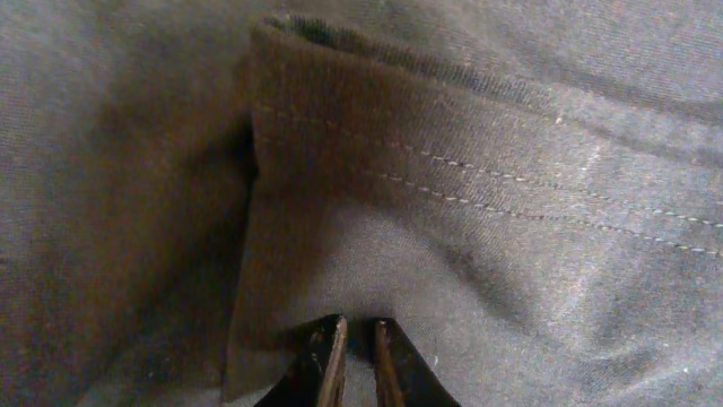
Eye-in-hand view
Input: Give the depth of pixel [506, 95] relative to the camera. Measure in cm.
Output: 9.0 centimeters
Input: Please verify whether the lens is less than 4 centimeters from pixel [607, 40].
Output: no
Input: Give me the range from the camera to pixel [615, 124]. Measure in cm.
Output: 9.4 centimeters
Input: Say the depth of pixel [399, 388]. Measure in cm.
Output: 6.0 centimeters
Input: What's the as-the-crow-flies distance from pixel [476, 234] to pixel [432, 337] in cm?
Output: 3.0 centimeters
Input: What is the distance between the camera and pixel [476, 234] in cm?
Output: 9.4 centimeters
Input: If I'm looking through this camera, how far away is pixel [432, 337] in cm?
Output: 9.8 centimeters
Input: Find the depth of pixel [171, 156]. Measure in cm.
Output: 8.5 centimeters
